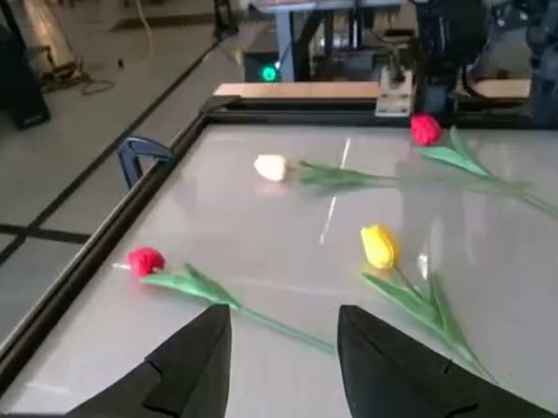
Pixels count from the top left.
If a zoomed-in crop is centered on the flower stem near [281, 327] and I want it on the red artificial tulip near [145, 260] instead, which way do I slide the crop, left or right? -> left
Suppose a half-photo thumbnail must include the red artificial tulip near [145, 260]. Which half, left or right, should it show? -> left
